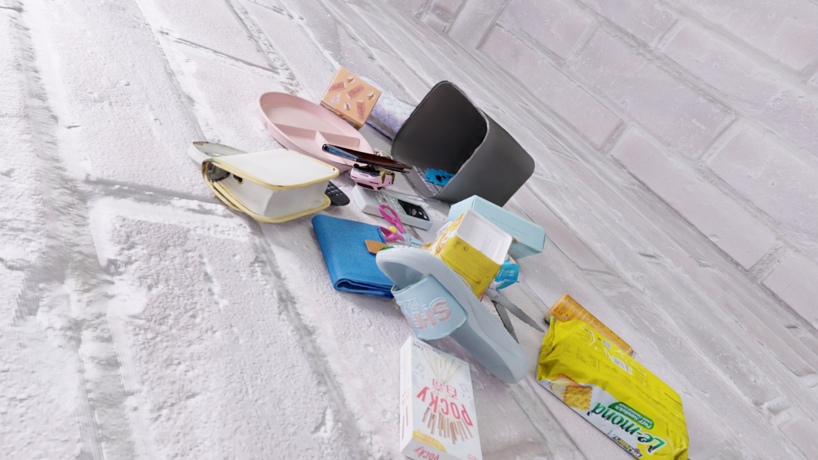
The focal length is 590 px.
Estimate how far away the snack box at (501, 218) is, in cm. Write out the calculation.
Edge pixels: (452, 204), (543, 250)
Real span parallel to the image plane ~ 18.6 cm
Apparent span = sqrt((543 - 452)**2 + (250 - 204)**2) = 102 px
Depth = focal length * real span / apparent span = 590 * 18.6 / 102 = 107.6 cm
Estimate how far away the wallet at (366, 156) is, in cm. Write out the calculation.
Edge pixels: (321, 148), (411, 168)
Real span parallel to the image plane ~ 15.2 cm
Apparent span = sqrt((411 - 321)**2 + (168 - 148)**2) = 92 px
Depth = focal length * real span / apparent span = 590 * 15.2 / 92 = 97.5 cm
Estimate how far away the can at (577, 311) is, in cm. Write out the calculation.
Edge pixels: (544, 315), (633, 351)
Real span parallel to the image plane ~ 15.7 cm
Apparent span = sqrt((633 - 544)**2 + (351 - 315)**2) = 96 px
Depth = focal length * real span / apparent span = 590 * 15.7 / 96 = 96.5 cm
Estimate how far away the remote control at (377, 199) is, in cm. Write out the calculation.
Edge pixels: (352, 194), (430, 217)
Real span parallel to the image plane ~ 13.7 cm
Apparent span = sqrt((430 - 352)**2 + (217 - 194)**2) = 81 px
Depth = focal length * real span / apparent span = 590 * 13.7 / 81 = 99.8 cm
